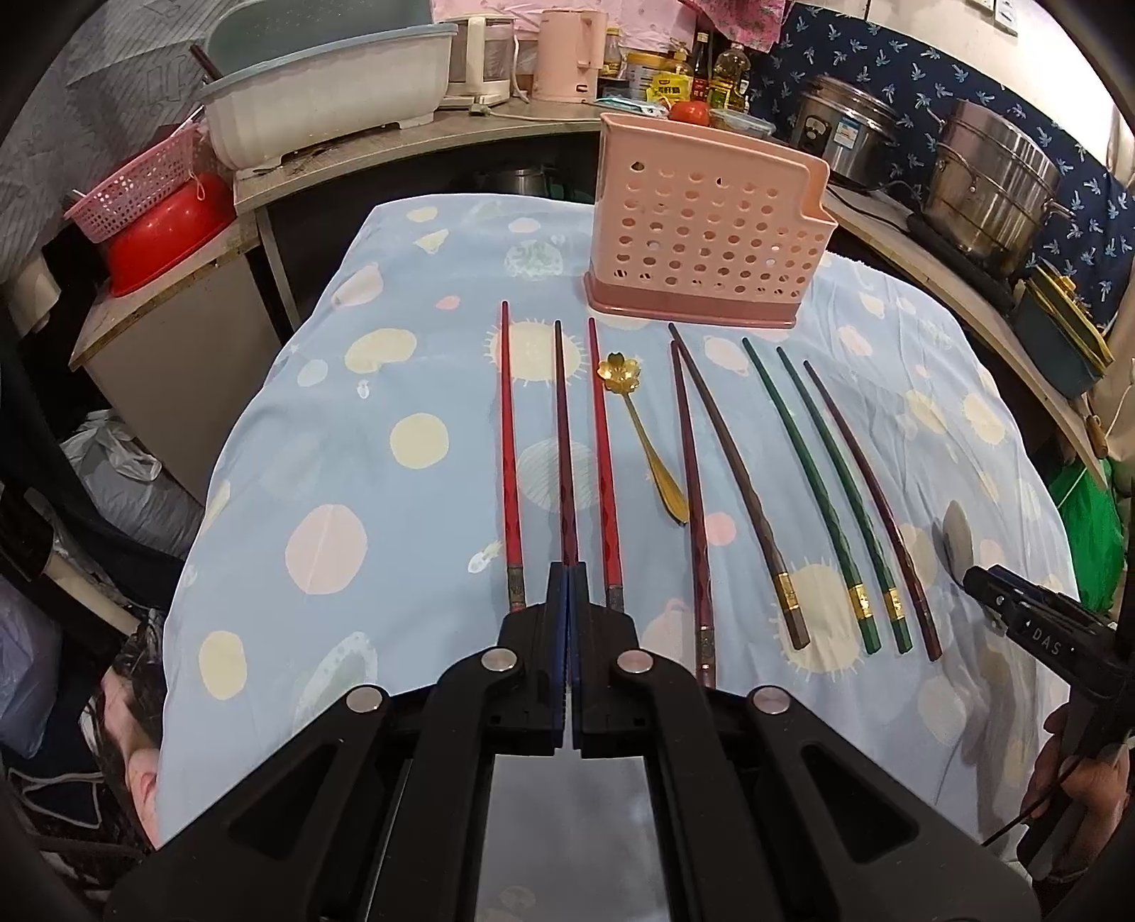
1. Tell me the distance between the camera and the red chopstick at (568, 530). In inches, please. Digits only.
8.2
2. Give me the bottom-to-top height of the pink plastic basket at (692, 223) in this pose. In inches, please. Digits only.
5.7
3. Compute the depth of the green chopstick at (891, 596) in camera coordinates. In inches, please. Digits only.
7.5
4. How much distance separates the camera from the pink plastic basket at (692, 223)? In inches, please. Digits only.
10.1
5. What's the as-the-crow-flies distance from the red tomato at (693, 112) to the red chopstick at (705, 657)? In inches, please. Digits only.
41.5
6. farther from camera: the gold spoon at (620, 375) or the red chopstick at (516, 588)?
gold spoon
